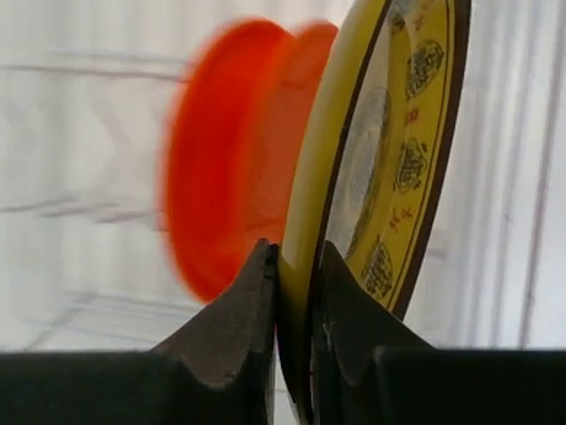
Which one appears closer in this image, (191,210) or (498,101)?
(191,210)

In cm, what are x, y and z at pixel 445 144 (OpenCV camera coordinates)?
(6.2, -2.6, 21.3)

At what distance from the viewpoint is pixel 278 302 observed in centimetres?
11.8

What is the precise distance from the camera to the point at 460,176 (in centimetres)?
35.9

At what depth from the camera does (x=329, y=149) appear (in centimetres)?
11.6

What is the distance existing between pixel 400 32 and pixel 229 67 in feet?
0.322

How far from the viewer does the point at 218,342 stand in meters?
0.085

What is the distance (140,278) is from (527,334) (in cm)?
26.3

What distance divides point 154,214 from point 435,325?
203mm

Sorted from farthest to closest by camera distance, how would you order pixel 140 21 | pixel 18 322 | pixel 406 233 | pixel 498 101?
pixel 18 322 > pixel 140 21 > pixel 498 101 > pixel 406 233

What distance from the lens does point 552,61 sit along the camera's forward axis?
335mm

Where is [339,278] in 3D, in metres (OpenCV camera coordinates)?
(0.011, 0.013, 0.113)

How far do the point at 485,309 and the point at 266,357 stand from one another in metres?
0.314

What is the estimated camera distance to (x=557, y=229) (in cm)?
35.5

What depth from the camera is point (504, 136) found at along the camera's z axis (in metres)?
0.349

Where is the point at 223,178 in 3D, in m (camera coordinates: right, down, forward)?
(-0.026, -0.015, 0.254)

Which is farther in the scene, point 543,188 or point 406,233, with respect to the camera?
point 543,188

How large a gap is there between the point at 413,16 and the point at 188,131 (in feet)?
0.356

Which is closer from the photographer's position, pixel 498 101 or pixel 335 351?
pixel 335 351

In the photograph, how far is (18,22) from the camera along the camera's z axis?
38.5cm

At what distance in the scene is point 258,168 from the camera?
0.239m

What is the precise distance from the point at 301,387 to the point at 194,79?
165 millimetres

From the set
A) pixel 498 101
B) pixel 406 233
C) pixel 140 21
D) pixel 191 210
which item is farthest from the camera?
pixel 140 21
